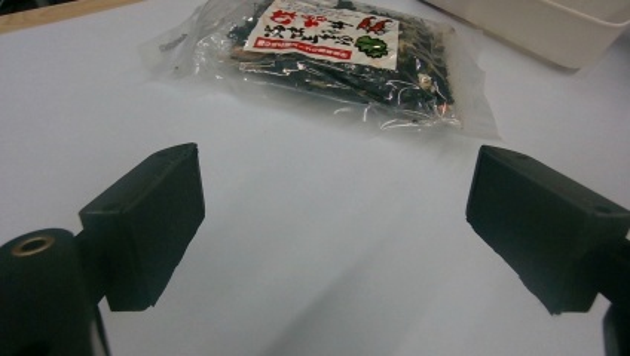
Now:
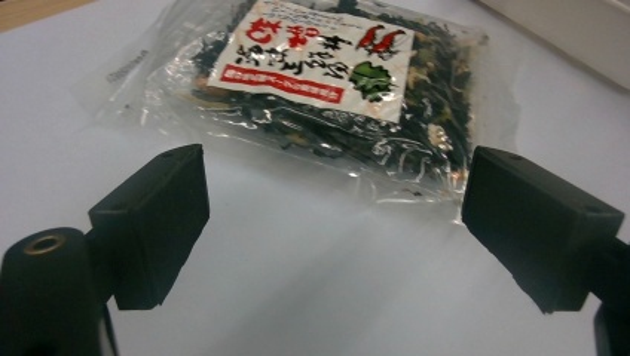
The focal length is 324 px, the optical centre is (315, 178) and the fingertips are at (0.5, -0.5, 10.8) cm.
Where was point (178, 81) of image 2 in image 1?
[219, 47]
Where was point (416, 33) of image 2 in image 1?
[401, 22]
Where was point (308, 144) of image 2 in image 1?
[328, 87]
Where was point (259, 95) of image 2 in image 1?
[286, 54]
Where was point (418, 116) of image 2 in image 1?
[410, 67]
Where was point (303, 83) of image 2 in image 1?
[320, 48]
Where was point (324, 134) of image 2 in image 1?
[341, 78]
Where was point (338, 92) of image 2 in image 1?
[347, 53]
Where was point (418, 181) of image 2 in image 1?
[414, 111]
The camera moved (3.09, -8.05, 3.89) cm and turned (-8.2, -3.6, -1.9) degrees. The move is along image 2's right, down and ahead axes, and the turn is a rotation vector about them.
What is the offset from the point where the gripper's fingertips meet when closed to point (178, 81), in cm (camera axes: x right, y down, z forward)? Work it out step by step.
Match in image 1: (219, 47)
Lens distortion: small
With the camera's turn undone = (219, 47) rotated by (8.2, 3.6, 1.9) degrees = (240, -11)
Disparity in y = -11 - 81 = -92 px
Pixels from centre = -11 - 178 = -189 px
Depth = (focal length × move down - pixels from centre × move ahead) / disparity = (324 × (-8.05) - (-189) × 3.89) / (-92) = (-2608.2 - (-735.21)) / (-92) = -1872.99 / (-92) = 20.4 cm
Right of the camera = (x - centre x) × depth / focal length = (178 - 315) × 20.4 / 324 = -8.6 cm
Down from the camera = (y - centre y) × depth / focal length = (81 - 178) × 20.4 / 324 = -6.1 cm
From the fingertips = (right, down, depth) - fingertips = (-8.6, -6.1, 20.4) - (0.5, -0.5, 10.8) = (-9.1, -5.6, 9.6) cm
Between the fingers? no
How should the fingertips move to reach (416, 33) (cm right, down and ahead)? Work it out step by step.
Match in image 1: (401, 22)
Lens distortion: small
With the camera's turn undone = (401, 22) rotated by (8.2, 3.6, 1.9) degrees = (438, -40)
Disparity in y = -40 - 33 = -73 px
Pixels from centre = -40 - 178 = -218 px
Depth = (focal length × move down - pixels from centre × move ahead) / disparity = (324 × (-8.05) - (-218) × 3.89) / (-73) = (-2608.2 - (-848.02)) / (-73) = -1760.18 / (-73) = 24.1 cm
Right of the camera = (x - centre x) × depth / focal length = (416 - 315) × 24.1 / 324 = 7.5 cm
Down from the camera = (y - centre y) × depth / focal length = (33 - 178) × 24.1 / 324 = -10.8 cm
From the fingertips = (right, down, depth) - fingertips = (7.5, -10.8, 24.1) - (0.5, -0.5, 10.8) = (7.0, -10.3, 13.3) cm
Between the fingers? no
